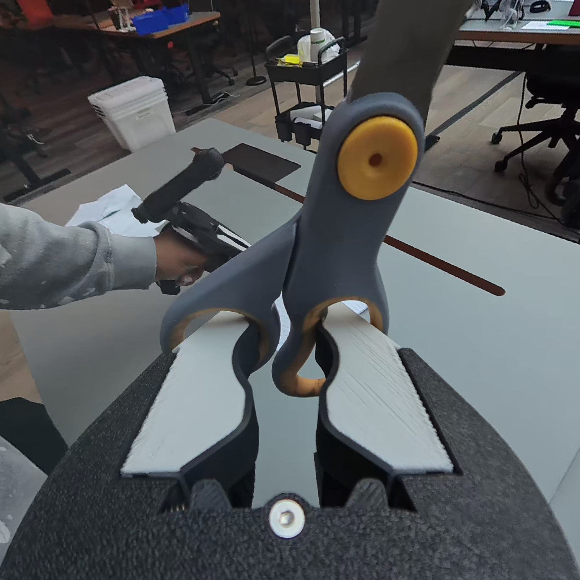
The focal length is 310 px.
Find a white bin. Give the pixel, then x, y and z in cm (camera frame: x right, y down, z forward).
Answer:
(132, 115), at (-133.9, -145.5, 278.3)

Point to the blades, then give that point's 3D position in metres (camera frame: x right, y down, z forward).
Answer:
(409, 18), at (0.024, -0.055, 0.069)

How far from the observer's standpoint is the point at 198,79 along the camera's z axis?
3.44m

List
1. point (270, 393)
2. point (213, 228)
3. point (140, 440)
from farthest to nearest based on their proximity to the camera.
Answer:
point (213, 228) > point (270, 393) > point (140, 440)

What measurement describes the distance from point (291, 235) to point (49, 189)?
346.8cm

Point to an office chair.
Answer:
[566,87]

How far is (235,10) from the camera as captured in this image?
14.373 feet

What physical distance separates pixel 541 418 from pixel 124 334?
58.9 centimetres

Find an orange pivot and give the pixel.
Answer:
[377,157]

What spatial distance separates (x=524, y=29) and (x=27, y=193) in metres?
3.49

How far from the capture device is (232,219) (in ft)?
2.27

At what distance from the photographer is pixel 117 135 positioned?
2.94 m

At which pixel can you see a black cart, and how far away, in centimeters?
(304, 67), 163.1 centimeters

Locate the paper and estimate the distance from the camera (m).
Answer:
(107, 207), 0.792 m

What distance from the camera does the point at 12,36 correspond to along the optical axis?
456.4cm

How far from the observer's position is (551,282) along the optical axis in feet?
1.52

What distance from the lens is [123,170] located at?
94.6 centimetres

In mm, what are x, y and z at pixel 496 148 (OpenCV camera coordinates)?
(1391, -942, 2214)

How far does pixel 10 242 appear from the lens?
1.078 feet

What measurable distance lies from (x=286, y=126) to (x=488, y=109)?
1811 millimetres

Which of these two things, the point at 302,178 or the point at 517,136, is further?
the point at 517,136

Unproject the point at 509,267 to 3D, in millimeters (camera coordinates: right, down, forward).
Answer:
(342, -32, 494)
